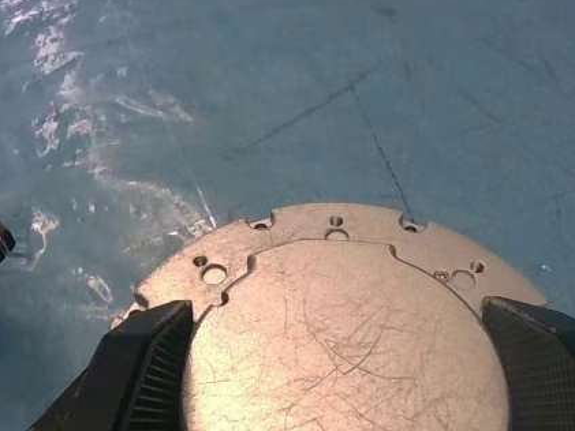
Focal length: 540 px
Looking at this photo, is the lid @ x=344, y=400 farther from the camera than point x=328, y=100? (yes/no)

No

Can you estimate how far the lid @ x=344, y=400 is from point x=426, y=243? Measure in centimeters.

4.5cm

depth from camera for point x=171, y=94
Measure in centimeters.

21.5cm

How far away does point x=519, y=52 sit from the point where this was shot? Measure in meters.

0.227m

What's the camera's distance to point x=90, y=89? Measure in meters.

0.216m

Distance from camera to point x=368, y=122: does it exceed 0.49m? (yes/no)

No

